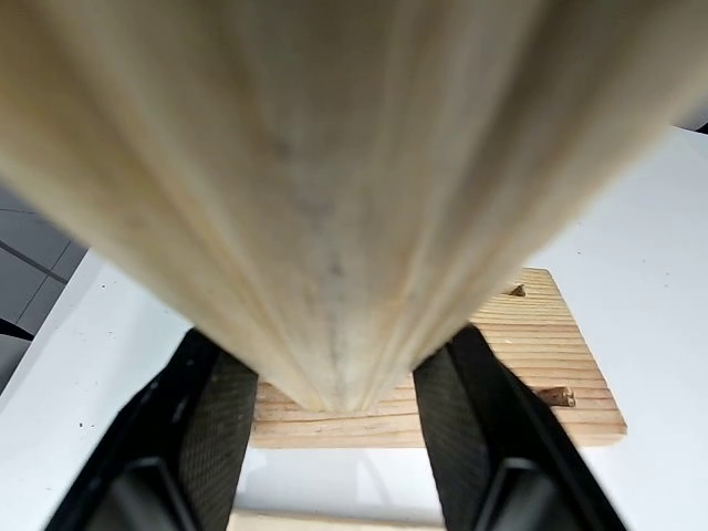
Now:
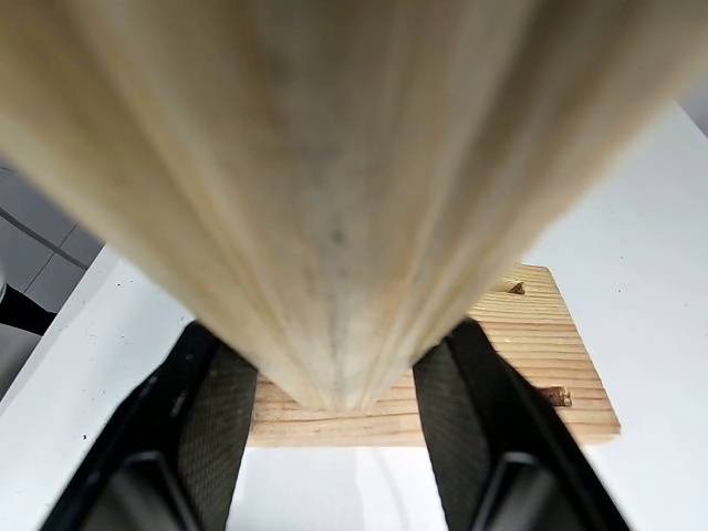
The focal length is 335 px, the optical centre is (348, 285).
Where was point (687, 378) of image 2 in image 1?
[641, 325]
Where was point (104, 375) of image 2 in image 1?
[96, 368]
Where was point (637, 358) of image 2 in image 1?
[592, 311]
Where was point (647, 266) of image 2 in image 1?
[597, 230]
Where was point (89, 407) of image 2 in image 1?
[83, 398]
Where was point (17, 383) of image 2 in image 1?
[12, 383]
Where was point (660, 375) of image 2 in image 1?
[615, 324]
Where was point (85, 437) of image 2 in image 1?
[81, 425]
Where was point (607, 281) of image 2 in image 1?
[561, 246]
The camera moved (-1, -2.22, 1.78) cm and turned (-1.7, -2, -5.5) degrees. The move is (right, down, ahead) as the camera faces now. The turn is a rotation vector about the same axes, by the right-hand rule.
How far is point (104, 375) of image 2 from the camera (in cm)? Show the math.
Match in image 1: (96, 368)
Lens distortion: small
With the camera's turn undone = (96, 368) rotated by (1.7, 2, 5.5) degrees = (109, 332)
Disparity in y = 332 - 375 = -43 px
Pixels from centre = 332 - 285 = 47 px
Depth = (focal length * move down - pixels from centre * move ahead) / disparity = (335 * (-2.22) - 47 * 1.78) / (-43) = (-743.7 - 83.66) / (-43) = -827.36 / (-43) = 19.2 cm
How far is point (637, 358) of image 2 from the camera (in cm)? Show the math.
Match in image 1: (592, 311)
Lens distortion: small
With the camera's turn undone = (592, 311) rotated by (1.7, 2, 5.5) degrees = (606, 326)
Disparity in y = 326 - 358 = -32 px
Pixels from centre = 326 - 285 = 41 px
Depth = (focal length * move down - pixels from centre * move ahead) / disparity = (335 * (-2.22) - 41 * 1.78) / (-32) = (-743.7 - 72.98) / (-32) = -816.68 / (-32) = 25.5 cm
